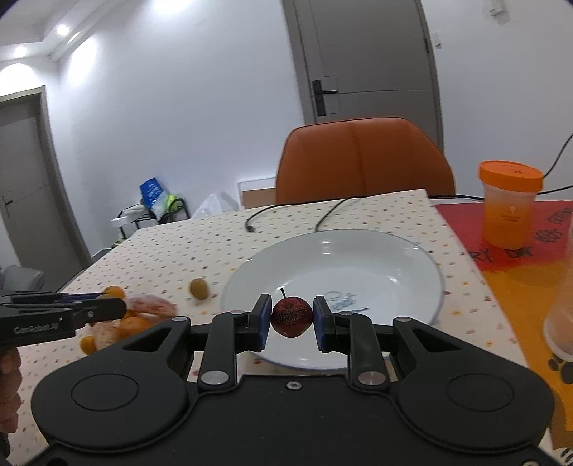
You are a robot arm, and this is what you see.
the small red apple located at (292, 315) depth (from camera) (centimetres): 12
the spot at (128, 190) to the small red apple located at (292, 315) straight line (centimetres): 242
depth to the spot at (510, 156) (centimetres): 76
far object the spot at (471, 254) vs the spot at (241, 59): spot at (241, 59)
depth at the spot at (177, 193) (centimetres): 194
